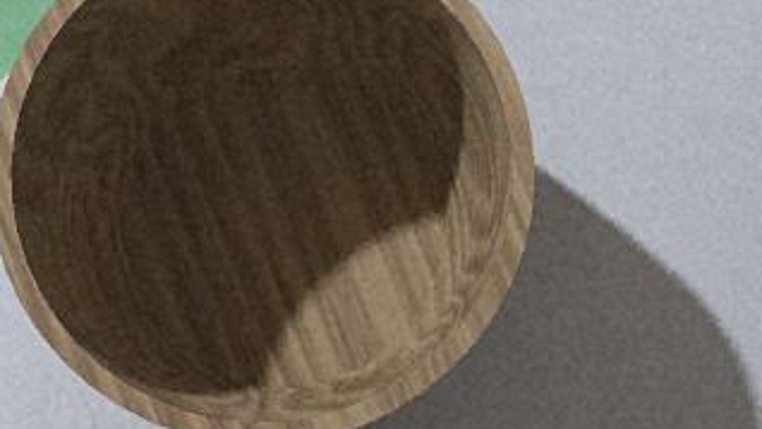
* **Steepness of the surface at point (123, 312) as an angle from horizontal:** 71 degrees
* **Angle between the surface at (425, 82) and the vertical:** 13 degrees
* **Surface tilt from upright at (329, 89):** 89 degrees
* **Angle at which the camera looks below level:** 81 degrees
